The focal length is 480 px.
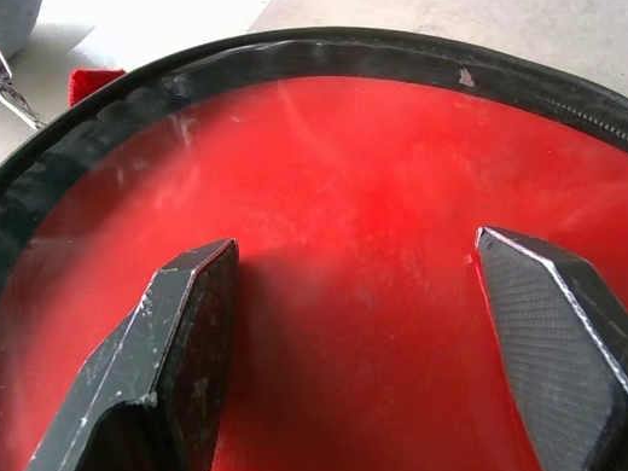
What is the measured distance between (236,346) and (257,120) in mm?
65

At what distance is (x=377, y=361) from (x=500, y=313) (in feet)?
0.09

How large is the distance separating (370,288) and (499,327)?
0.03m

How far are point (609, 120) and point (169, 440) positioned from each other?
4.98 inches

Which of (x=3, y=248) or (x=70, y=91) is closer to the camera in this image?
(x=3, y=248)

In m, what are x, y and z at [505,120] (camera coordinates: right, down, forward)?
(0.052, -0.032, 0.130)

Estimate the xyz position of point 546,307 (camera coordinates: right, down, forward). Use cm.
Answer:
(3.5, 1.1, 7.3)

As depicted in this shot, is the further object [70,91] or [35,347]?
[70,91]

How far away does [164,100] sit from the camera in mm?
132

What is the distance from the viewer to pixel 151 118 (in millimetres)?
132

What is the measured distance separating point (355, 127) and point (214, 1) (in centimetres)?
8.6

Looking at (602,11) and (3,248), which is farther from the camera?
(602,11)

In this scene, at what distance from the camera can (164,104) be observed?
0.13 metres

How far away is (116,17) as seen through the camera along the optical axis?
0.17 m

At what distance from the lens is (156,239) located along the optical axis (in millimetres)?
116

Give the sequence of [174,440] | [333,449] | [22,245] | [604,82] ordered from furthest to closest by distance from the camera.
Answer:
[604,82] > [22,245] > [333,449] > [174,440]

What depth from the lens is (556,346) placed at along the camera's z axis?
0.07m

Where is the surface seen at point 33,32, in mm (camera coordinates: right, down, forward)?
(-96, -70, 163)

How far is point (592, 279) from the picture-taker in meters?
0.07

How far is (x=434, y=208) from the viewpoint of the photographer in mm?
116

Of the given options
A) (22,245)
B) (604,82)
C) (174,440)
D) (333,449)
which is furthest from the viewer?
(604,82)

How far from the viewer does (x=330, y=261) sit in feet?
0.36

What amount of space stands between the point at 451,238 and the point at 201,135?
0.07m
